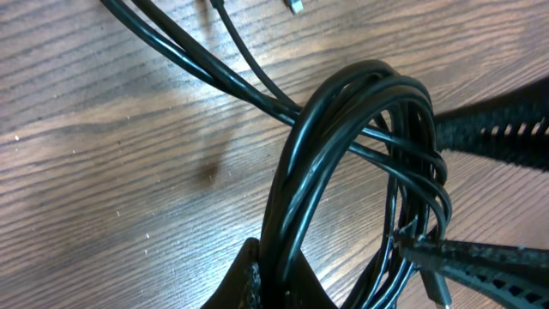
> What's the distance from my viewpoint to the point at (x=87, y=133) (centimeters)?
15.8 cm.
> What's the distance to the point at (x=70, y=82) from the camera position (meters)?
Roughly 0.151 m.
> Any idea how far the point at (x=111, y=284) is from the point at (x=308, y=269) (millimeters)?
It's about 161 mm.
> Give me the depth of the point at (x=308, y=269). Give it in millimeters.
71 mm or so.
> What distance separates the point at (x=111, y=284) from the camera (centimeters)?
Somewhere near 17.4 cm.
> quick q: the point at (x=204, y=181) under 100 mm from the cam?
no
